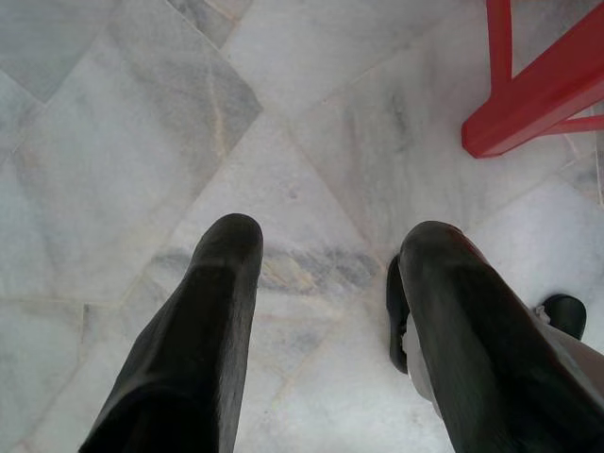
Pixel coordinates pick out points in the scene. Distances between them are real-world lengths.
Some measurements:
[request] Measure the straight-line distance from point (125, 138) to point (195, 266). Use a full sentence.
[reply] The distance separating point (125, 138) and point (195, 266) is roughly 70.7 centimeters.
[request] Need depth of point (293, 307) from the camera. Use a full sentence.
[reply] In this image, the depth of point (293, 307) is roughly 65.9 centimeters.
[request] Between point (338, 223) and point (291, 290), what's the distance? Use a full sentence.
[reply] Point (291, 290) lies at a distance from point (338, 223) of about 14.1 centimeters.
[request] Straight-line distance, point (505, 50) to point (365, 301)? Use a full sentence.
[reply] The actual distance between point (505, 50) and point (365, 301) is close to 42.5 centimeters.
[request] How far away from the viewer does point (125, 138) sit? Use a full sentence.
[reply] The range from the camera to point (125, 138) is 69.2 centimeters.
